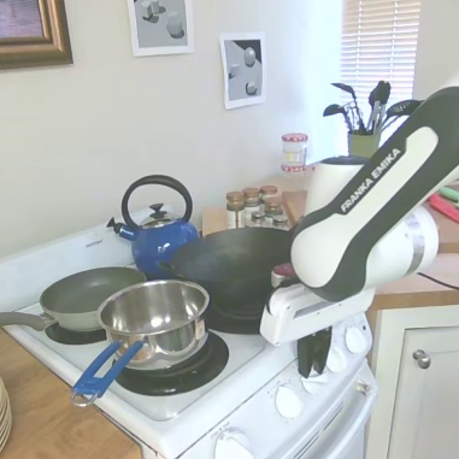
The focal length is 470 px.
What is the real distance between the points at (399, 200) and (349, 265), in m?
0.085
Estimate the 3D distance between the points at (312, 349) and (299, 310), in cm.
9.9
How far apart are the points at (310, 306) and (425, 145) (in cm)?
31.2
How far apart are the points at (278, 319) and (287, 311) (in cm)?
1.6
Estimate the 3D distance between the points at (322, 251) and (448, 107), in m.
0.176
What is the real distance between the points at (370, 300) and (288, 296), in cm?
17.5
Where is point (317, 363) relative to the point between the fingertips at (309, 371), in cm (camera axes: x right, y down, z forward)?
0.9, -1.8, -1.7
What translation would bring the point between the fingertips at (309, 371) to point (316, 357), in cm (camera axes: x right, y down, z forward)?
0.7, -2.7, -1.8
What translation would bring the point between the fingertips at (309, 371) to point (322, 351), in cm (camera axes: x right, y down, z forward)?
1.5, -3.8, -2.3
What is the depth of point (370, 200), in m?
0.448
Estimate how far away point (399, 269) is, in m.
0.520
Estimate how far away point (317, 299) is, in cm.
65.9
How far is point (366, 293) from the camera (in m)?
0.719
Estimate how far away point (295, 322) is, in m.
0.652
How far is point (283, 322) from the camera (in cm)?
63.7
